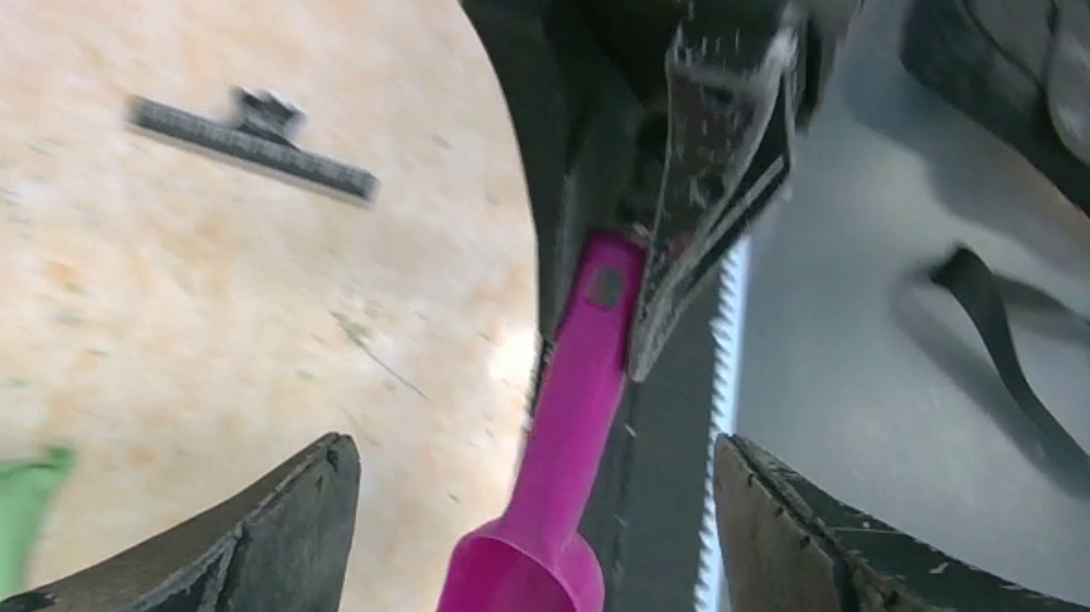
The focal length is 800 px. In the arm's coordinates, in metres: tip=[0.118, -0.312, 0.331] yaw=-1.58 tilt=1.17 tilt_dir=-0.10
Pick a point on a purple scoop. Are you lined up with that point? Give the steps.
Purple scoop: pixel (519, 609)
Where the gripper would land, going straight down: (416, 544)
Offset right in the picture ≈ 0.024 m
Offset up in the picture ≈ -0.031 m
Picture right, in the arm's axes = (cos(yaw), sin(yaw)) = (cos(-1.58), sin(-1.58)) = (-0.009, -1.000)
Picture up, in the arm's axes = (-sin(yaw), cos(yaw)) = (1.000, -0.009)
Move = offset right × picture right + offset up × picture up = 0.024 × (-0.009, -1.000) + (-0.031) × (1.000, -0.009) = (-0.031, -0.024) m
New position = tip + move = (0.118, -0.312) + (-0.031, -0.024) = (0.087, -0.336) m
Distance to move = √((-0.031)² + (-0.024)²) = 0.039 m
Lined up (within 0.02 m)? 0.039 ≥ 0.02, so no
